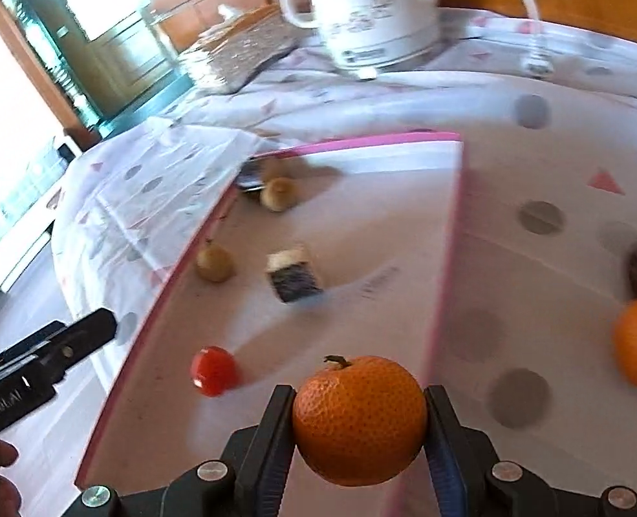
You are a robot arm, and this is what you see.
Depth estimate for the point at (248, 108), please. [centimeters] Answer in JSON. -> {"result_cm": 51.6}
How far away does the point at (48, 106) sit from the point where this was shot in centimeters? Answer in JSON. -> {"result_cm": 194.1}
Does the point at (123, 314) fall at a range of less than 20 cm from the camera? Answer in JSON. -> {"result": false}
Does the point at (529, 360) or the point at (365, 416) sit farther from the camera? Answer in JSON. -> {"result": "point at (529, 360)"}
Find the distance between the point at (113, 68) and the camera. [centimeters] Answer in JSON. -> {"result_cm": 342.0}
